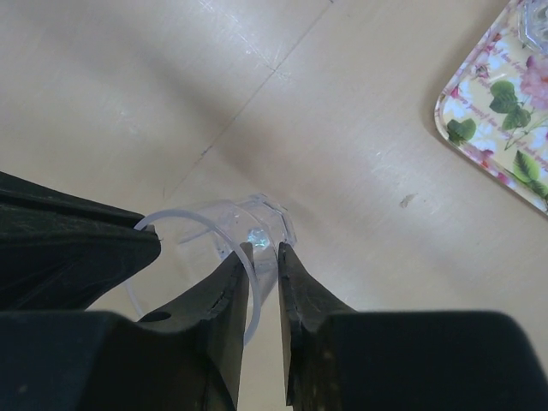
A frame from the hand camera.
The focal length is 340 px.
### Next, the distance between the spot at pixel 119,290 and the spot at pixel 129,16.
[a] 589 millimetres
[b] 225 millimetres
[c] 364 millimetres
[b] 225 millimetres

### Is the spot at pixel 183,261 more in the foreground than the spot at pixel 129,16?
[a] Yes
[b] No
[b] No

### Find the depth of the spot at pixel 119,290.
[a] 626 millimetres
[b] 304 millimetres
[b] 304 millimetres

### Please verify whether the lens is less than 560 millimetres from the spot at pixel 480,271.
[a] Yes
[b] No
[a] Yes

### depth of the spot at pixel 354,218
[a] 383 millimetres
[b] 184 millimetres
[c] 266 millimetres
[c] 266 millimetres

### Estimate the camera's range to the spot at pixel 321,208.
[a] 188 millimetres
[b] 266 millimetres
[b] 266 millimetres

### Does the spot at pixel 81,47 fall at a range of less than 140 millimetres from the camera?
[a] No
[b] Yes
[a] No

